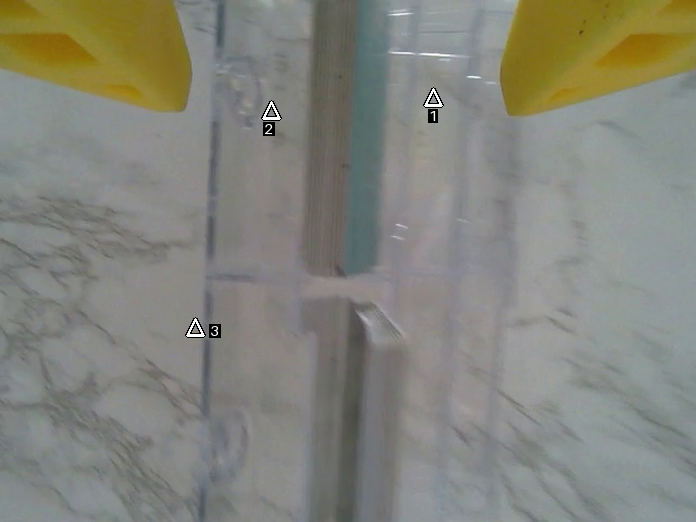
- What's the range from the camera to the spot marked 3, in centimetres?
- 20.3 centimetres
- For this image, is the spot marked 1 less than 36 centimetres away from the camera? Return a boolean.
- true
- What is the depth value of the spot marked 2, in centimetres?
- 19.6 centimetres
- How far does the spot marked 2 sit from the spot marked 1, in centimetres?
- 7.4 centimetres
